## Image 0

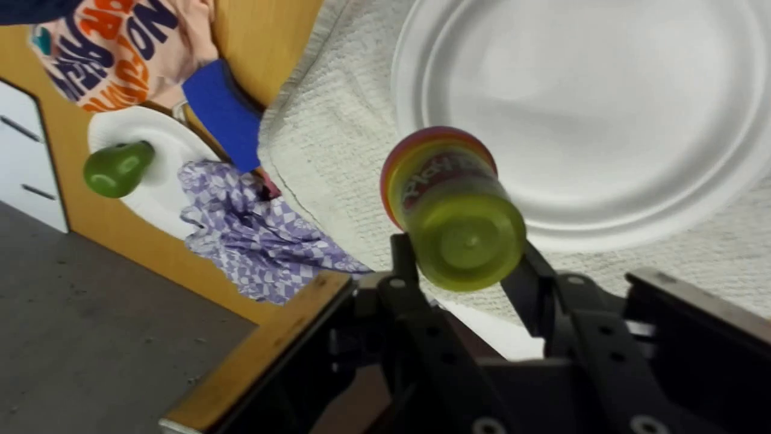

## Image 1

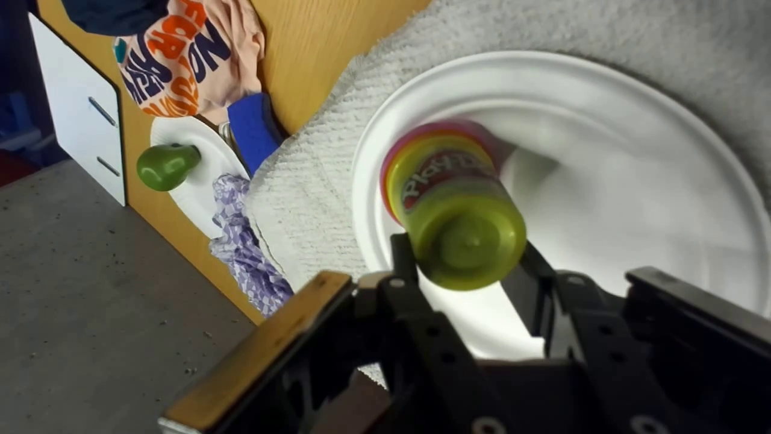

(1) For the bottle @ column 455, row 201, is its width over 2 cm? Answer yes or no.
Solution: Yes
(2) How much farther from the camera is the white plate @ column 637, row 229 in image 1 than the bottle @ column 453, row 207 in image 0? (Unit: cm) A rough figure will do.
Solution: 3 cm
